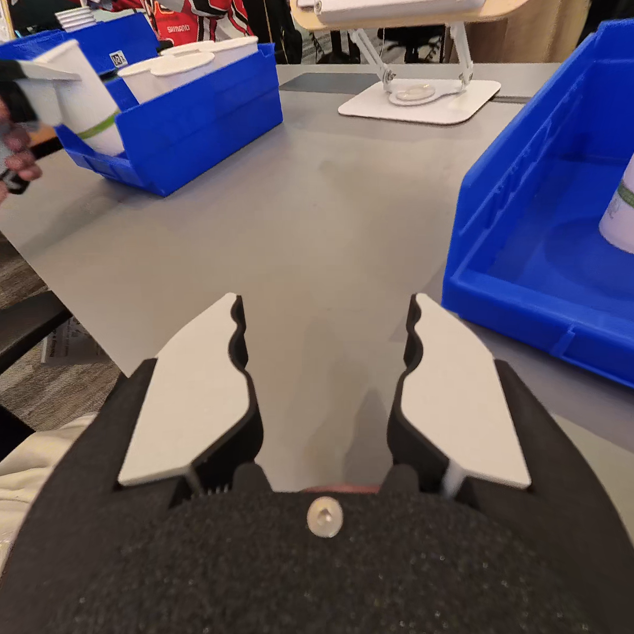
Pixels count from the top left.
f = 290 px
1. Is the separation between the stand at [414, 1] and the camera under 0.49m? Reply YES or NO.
YES
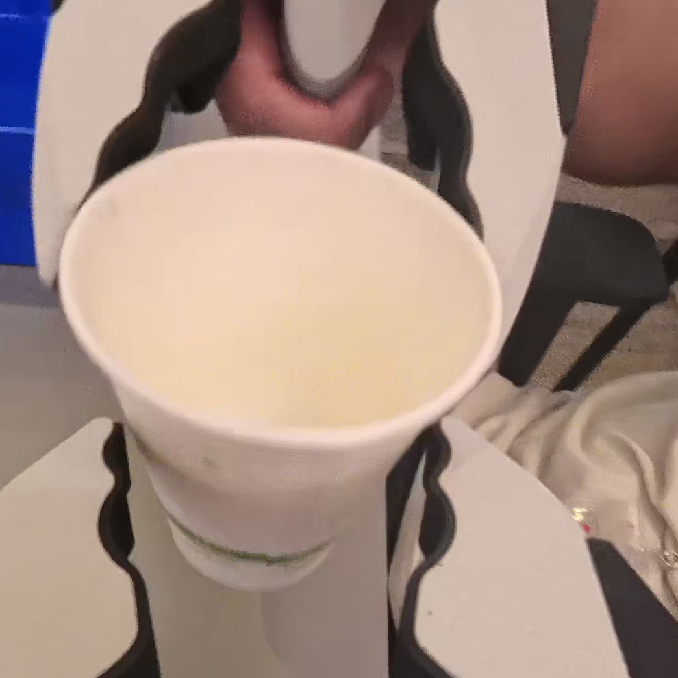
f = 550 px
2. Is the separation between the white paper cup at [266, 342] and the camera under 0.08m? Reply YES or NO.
NO
